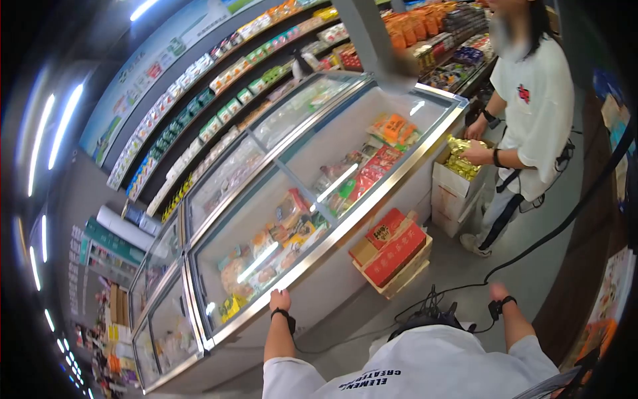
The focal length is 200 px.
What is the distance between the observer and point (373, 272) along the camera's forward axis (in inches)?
29.90

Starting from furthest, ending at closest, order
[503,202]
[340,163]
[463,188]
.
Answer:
1. [340,163]
2. [463,188]
3. [503,202]

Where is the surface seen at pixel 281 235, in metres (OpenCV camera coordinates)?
(-0.322, 0.216, 1.331)

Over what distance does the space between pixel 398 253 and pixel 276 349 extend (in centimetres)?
56.8

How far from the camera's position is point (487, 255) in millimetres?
1074

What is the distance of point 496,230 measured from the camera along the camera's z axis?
2.559ft

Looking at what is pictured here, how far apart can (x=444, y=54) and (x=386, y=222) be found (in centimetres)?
160.4

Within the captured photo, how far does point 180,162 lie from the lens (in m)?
2.69

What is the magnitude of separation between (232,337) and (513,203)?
1464 millimetres

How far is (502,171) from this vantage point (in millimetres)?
601

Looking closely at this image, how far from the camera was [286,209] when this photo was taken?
4.314 ft

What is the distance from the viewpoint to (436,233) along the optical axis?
131.0 centimetres

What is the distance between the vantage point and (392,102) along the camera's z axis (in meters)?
1.23

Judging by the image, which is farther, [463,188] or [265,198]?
[265,198]

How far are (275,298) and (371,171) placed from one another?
3.218 ft

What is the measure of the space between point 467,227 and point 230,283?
5.361ft

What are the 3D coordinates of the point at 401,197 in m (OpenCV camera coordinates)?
(0.334, -0.029, 0.917)

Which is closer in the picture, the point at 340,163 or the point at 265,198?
the point at 340,163

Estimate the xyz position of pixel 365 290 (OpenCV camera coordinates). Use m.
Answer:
(0.237, 0.581, 1.271)

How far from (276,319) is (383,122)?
136.4 centimetres

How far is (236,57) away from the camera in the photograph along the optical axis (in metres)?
2.22

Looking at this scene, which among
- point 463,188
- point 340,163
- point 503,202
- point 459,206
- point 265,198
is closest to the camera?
point 503,202
